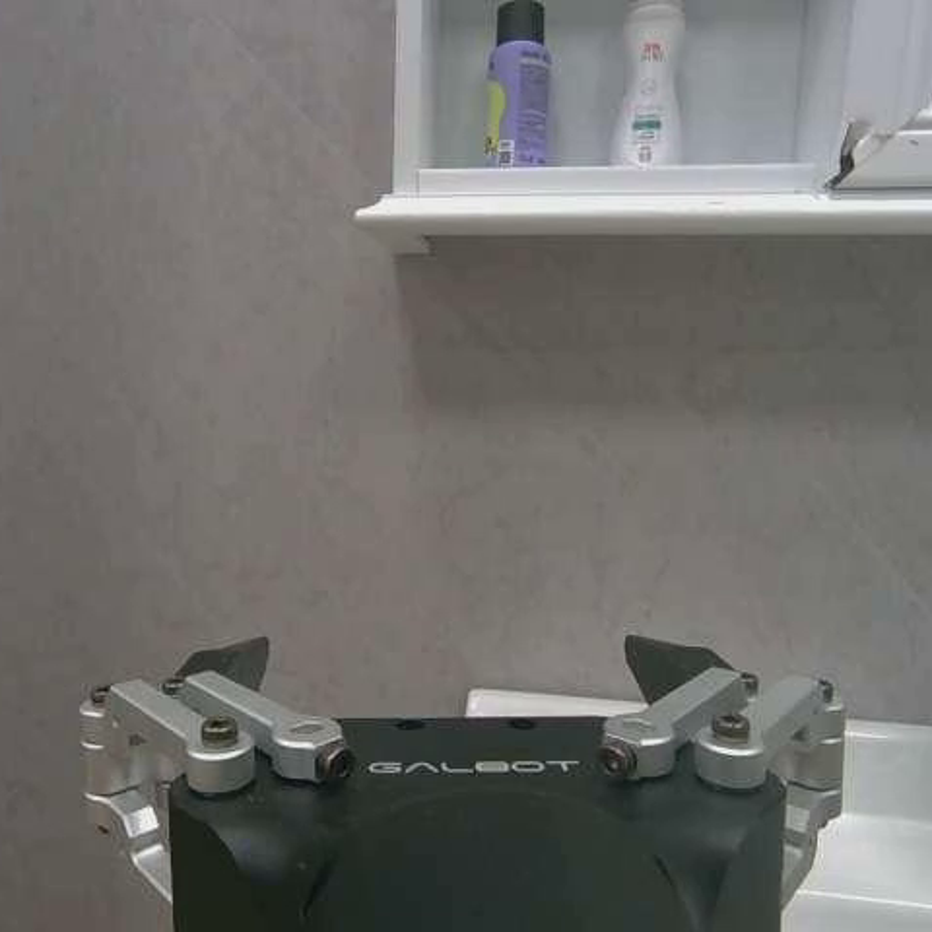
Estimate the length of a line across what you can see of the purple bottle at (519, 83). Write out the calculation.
True size ≈ 4.2 cm
Edges: (488, 82), (548, 84)
Apparent size = √((548 - 488)² + (84 - 82)²) = 60 px
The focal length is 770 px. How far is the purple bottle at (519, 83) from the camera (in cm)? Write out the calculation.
Depth = focal length · true size / apparent size = 770 · 4.2 / 60 = 53.9 cm
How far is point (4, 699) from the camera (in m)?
0.759
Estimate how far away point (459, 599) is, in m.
0.661
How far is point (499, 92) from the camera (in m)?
0.535
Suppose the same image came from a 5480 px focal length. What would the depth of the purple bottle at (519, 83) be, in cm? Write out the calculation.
Depth = focal length · true size / apparent size = 5480 · 4.2 / 60 = 383.6 cm
